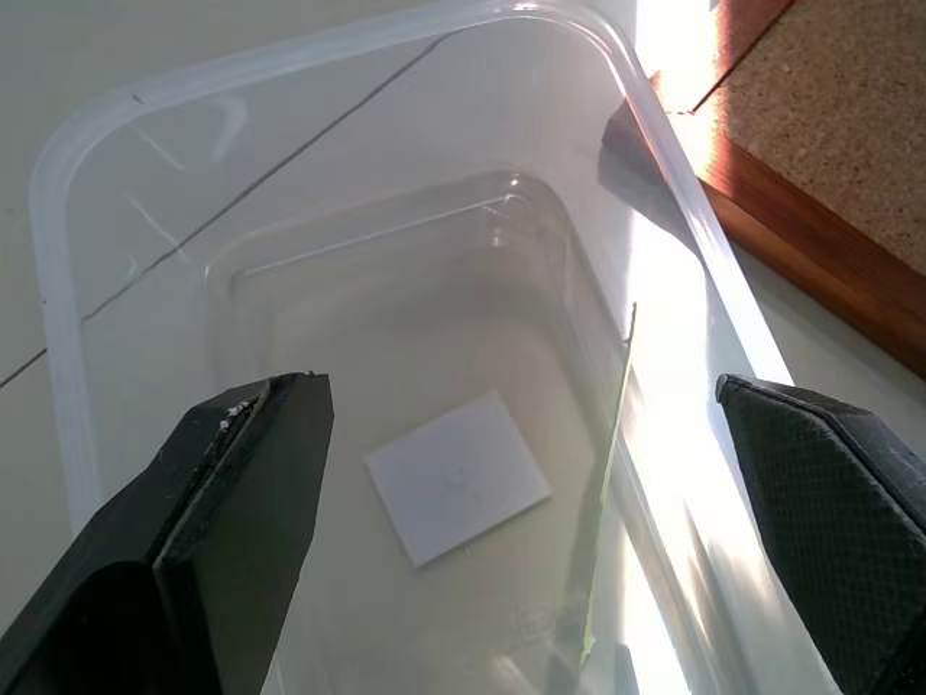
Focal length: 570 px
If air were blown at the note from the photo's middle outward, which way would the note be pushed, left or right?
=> right
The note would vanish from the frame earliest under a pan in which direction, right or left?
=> left
